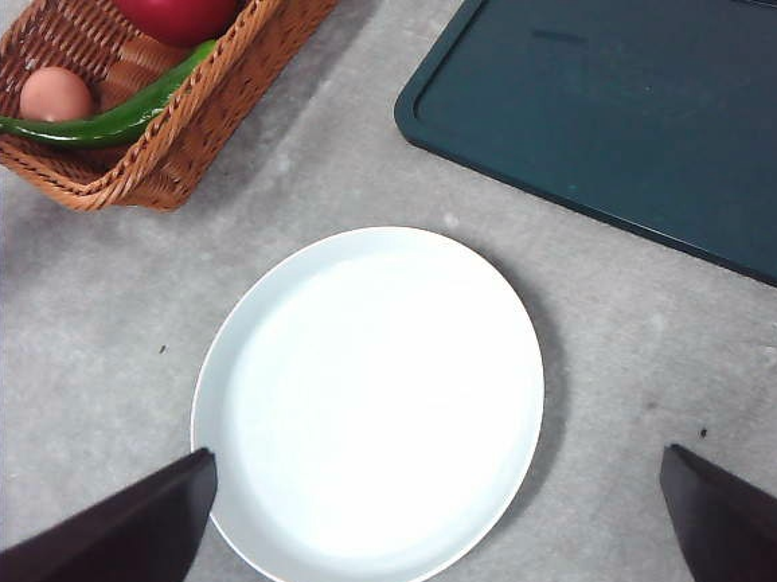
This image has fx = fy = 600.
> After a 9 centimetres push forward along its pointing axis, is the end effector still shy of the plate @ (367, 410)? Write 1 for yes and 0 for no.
1
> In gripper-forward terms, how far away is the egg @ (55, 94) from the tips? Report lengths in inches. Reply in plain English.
Measured along the approach axis, the fingertips are short of the egg @ (55, 94) by 13.4 inches.
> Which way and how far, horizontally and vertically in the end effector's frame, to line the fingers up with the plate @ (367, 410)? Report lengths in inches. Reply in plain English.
To line the gripper up with the plate @ (367, 410) in its own frame, it should move 1.5 inches to the left and 3.3 inches down.
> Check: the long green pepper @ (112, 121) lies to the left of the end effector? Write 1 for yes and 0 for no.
1
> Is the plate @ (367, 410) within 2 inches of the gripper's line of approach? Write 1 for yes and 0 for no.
0
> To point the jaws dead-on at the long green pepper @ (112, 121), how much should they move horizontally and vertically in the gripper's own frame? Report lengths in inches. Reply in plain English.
In gripper coordinates, pointing the fingers straight at the long green pepper @ (112, 121) calls for a shift of 8.4 inches to the left and 1.9 inches up.
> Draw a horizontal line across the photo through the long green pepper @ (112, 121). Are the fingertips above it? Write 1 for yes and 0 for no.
0.
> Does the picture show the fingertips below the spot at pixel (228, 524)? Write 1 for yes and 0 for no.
0.
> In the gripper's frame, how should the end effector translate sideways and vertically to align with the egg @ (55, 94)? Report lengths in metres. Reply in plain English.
The alignment correction needed for the egg @ (55, 94) in the gripper's frame is 0.262 metres to the left and 0.066 metres up.
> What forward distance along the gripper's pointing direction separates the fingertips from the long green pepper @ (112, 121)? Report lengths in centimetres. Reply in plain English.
Along the gripper's pointing direction, the long green pepper @ (112, 121) lies ahead of the fingertips by 31.6 centimetres.
